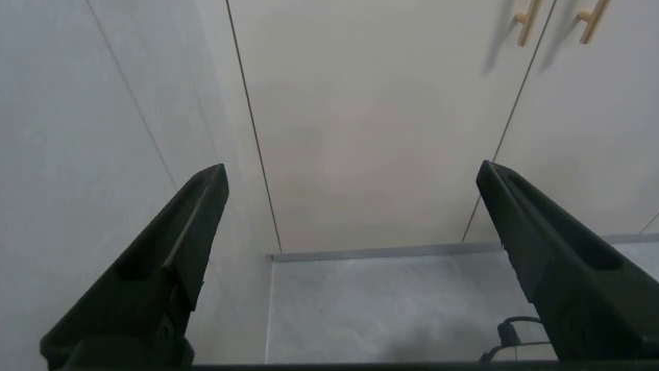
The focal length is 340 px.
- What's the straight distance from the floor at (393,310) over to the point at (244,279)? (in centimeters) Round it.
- About 35 cm.
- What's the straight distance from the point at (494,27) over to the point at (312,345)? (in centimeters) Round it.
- About 61 cm.
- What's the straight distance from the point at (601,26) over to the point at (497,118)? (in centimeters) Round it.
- About 16 cm.
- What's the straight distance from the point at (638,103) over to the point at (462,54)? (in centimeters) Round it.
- About 30 cm.
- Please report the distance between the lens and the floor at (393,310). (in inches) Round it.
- About 28 in.
